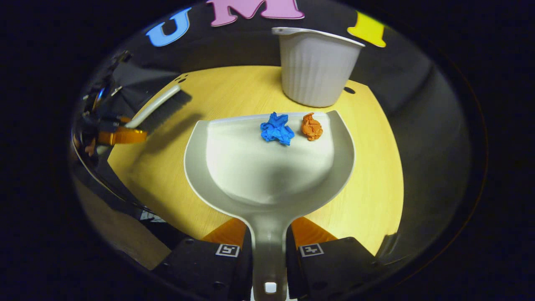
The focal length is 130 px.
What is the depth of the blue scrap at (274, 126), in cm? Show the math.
Real size ≈ 4.5 cm
Opposite edges: (261, 124), (291, 130)
Apparent size = √((291 − 261)² + (130 − 124)²) = 31 px
Distance = focal length × real size ÷ apparent size = 130 × 4.5 ÷ 31 = 18.9 cm
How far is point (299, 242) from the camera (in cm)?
7.6
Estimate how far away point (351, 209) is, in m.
0.173
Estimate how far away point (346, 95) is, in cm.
31.6
